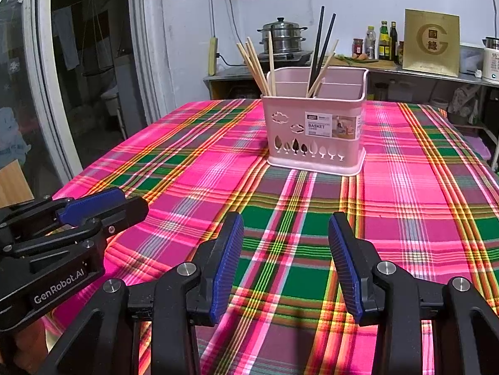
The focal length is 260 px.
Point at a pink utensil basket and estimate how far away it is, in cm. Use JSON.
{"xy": [317, 133], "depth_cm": 34.9}
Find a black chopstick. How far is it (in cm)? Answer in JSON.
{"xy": [312, 73], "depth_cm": 35.4}
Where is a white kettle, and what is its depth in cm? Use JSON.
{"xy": [495, 58], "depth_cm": 86.9}
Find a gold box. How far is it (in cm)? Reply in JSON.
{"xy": [431, 34], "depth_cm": 96.9}
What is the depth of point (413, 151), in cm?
40.4
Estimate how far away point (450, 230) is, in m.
0.23
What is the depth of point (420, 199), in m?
0.29
